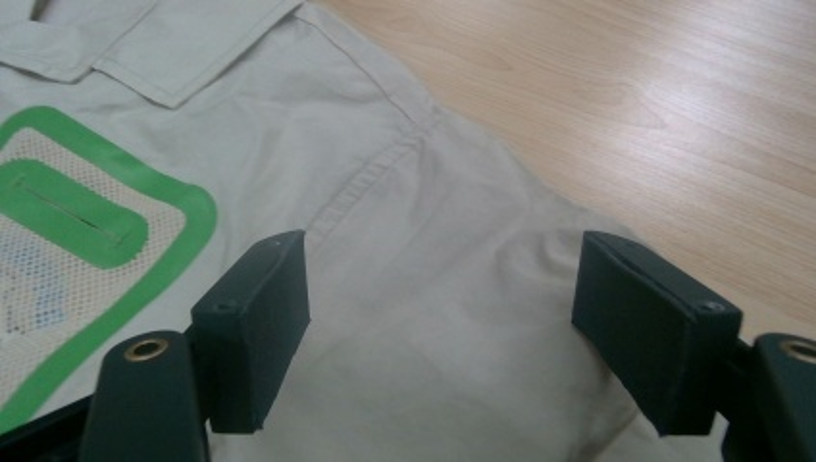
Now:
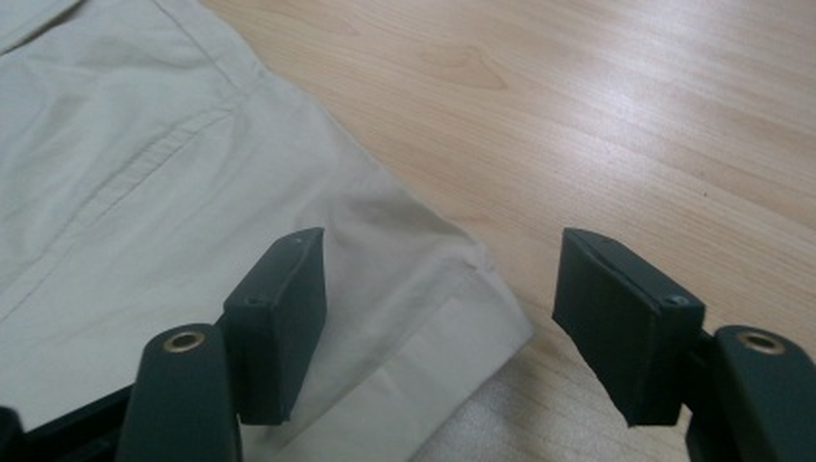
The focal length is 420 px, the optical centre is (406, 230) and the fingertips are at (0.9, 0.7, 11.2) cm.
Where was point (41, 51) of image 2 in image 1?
[245, 87]
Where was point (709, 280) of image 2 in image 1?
out of view
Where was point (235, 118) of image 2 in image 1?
[419, 153]
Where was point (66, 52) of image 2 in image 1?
[262, 88]
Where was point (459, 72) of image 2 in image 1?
[616, 110]
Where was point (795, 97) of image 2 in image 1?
out of view
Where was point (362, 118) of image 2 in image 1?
[534, 155]
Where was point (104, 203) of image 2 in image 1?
[319, 234]
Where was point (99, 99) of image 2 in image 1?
[292, 131]
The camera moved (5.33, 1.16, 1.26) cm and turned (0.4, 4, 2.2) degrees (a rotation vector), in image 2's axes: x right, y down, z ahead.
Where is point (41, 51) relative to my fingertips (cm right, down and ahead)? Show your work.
Same point in image 1: (245, 87)
Lens distortion: small
Without the rotation = (245, 87) rotated by (-0.4, -4, -2.2) degrees = (205, 93)
Shift in x = 205 - 41 = 164 px
Pixels from centre = 205 - 406 = -201 px
Depth = (focal length * move right - pixels from centre * move ahead) / shift = (420 * 5.33 - (-201) * 1.26) / 164 = (2238.6 - (-253.26)) / 164 = 2491.86 / 164 = 15.2 cm
Right of the camera ~ -13.4 cm
Down from the camera ~ -6.6 cm
From the fingertips = (right, down, depth) - fingertips = (-13.4, -6.6, 15.2) - (0.9, 0.7, 11.2) = (-14.3, -7.3, 4.0) cm
Would closing now pinch that exact spot? no
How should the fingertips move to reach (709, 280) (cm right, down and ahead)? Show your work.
Same point in image 1: out of view, so can't triangulate
Depth by eye ~ 12.6 cm
Right of the camera = (x - centre x) * depth / focal length = (709 - 406) * 12.6 / 420 = 9.1 cm
Down from the camera = (y - centre y) * depth / focal length = (280 - 230) * 12.6 / 420 = 1.5 cm
From the fingertips = (right, down, depth) - fingertips = (9.1, 1.5, 12.6) - (0.9, 0.7, 11.2) = (8.2, 0.8, 1.4) cm
Would closing now pinch that exact spot? no
